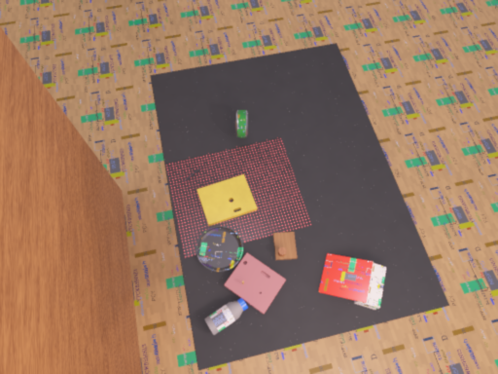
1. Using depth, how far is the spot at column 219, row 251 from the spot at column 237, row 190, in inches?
7.5 inches.
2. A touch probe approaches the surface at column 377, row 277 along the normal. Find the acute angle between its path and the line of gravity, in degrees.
0 degrees.
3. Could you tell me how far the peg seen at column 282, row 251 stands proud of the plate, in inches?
0.9 inches.
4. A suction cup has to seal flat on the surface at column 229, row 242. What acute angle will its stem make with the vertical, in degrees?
0 degrees.
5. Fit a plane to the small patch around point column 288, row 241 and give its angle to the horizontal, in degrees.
0 degrees.
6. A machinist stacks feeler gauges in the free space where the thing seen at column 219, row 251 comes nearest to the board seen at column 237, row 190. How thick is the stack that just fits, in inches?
0.4 inches.
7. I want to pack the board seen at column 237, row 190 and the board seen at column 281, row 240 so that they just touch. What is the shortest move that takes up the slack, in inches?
3.4 inches.
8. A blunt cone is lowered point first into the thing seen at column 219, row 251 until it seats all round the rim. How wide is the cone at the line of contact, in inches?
4.9 inches.
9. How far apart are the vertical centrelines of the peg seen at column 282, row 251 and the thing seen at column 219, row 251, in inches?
6.8 inches.
